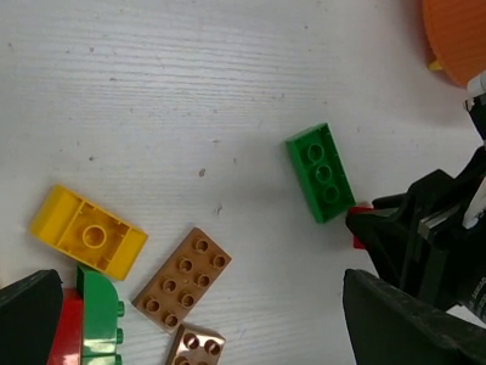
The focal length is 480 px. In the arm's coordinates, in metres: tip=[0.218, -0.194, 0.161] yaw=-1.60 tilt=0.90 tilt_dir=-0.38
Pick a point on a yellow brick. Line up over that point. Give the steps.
Yellow brick: pixel (88, 232)
Spot straight below the gripper: (116, 244)
Gap right in the image ≈ -0.015 m
Gap up in the image ≈ 0.007 m
Image right, in the arm's axes = (cos(yaw), sin(yaw)) = (cos(-1.60), sin(-1.60)) = (-0.029, -1.000)
Image up, in the arm's axes = (-sin(yaw), cos(yaw)) = (1.000, -0.029)
Move = gap right × image right + gap up × image up = -0.015 × (-0.029, -1.000) + 0.007 × (1.000, -0.029) = (0.007, 0.015) m
Target = tip + move = (0.218, -0.194) + (0.007, 0.015) = (0.225, -0.179) m
Distance to move = √(0.007² + 0.015²) = 0.017 m
Lined up before the move (within 0.02 m)? 0.017 < 0.02, so yes
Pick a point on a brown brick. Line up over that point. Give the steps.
Brown brick: pixel (181, 279)
Spot straight below the gripper: (116, 244)
Gap right in the image ≈ 0.044 m
Gap up in the image ≈ -0.025 m
Image right, in the arm's axes = (cos(yaw), sin(yaw)) = (cos(-1.60), sin(-1.60)) = (-0.029, -1.000)
Image up, in the arm's axes = (-sin(yaw), cos(yaw)) = (1.000, -0.029)
Move = gap right × image right + gap up × image up = 0.044 × (-0.029, -1.000) + (-0.025) × (1.000, -0.029) = (-0.026, -0.043) m
Target = tip + move = (0.218, -0.194) + (-0.026, -0.043) = (0.192, -0.237) m
Distance to move = √((-0.026)² + (-0.043)²) = 0.050 m
Lined up before the move (within 0.02 m)? 0.050 ≥ 0.02, so no
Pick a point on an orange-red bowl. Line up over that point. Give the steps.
Orange-red bowl: pixel (475, 3)
Spot straight below the gripper: (116, 244)
Gap right in the image ≈ 0.225 m
Gap up in the image ≈ 0.151 m
Image right, in the arm's axes = (cos(yaw), sin(yaw)) = (cos(-1.60), sin(-1.60)) = (-0.029, -1.000)
Image up, in the arm's axes = (-sin(yaw), cos(yaw)) = (1.000, -0.029)
Move = gap right × image right + gap up × image up = 0.225 × (-0.029, -1.000) + 0.151 × (1.000, -0.029) = (0.144, -0.229) m
Target = tip + move = (0.218, -0.194) + (0.144, -0.229) = (0.362, -0.423) m
Distance to move = √(0.144² + (-0.229)²) = 0.271 m
Lined up before the move (within 0.02 m)? 0.271 ≥ 0.02, so no
